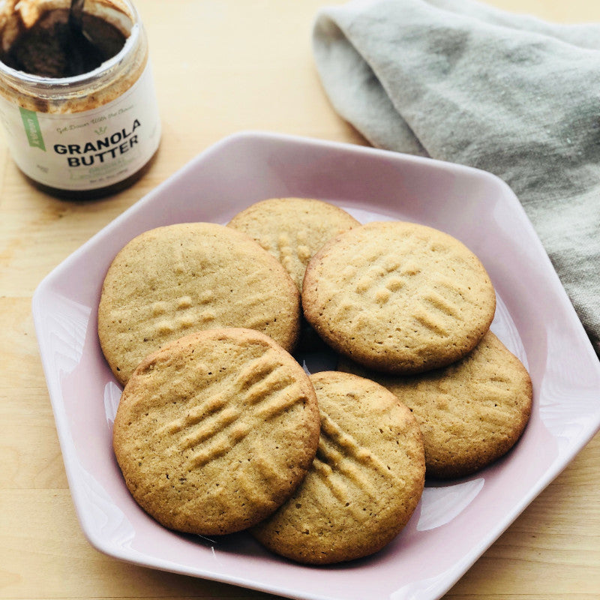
Test: the golden brown cookie at pixel column 215, row 430 width greater than 3.2 centimeters? (yes/no)
Answer: yes
Could you estimate how far the golden brown cookie at pixel column 215, row 430 is from the camera?
Answer: 38.1 centimeters
